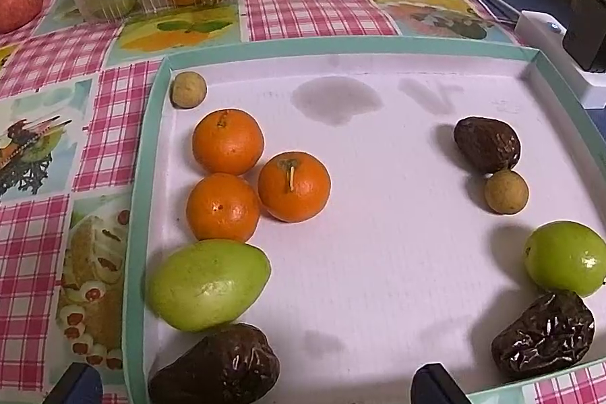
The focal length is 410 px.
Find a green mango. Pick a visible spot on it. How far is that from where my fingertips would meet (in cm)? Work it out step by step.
Where the fingertips would meet: at (256, 367), depth ≈ 12.9 cm
Green mango: at (208, 282), depth ≈ 17.1 cm
Forward = object depth − fingertip depth = 17.1 − 12.9 = 4.2 cm
Right of the fingertips ≈ -2.0 cm
Down from the fingertips ≈ -2.5 cm
Distance = √(forward² + right² + down²) = √(4.2² + (-2.0)² + (-2.5)²) = 5.3 cm
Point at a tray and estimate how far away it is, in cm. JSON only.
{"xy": [407, 273], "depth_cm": 19.8}
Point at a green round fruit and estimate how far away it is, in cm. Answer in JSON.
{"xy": [567, 255], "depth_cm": 15.9}
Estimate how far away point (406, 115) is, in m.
0.25
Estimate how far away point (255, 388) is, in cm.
15.8
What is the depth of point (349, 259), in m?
0.20
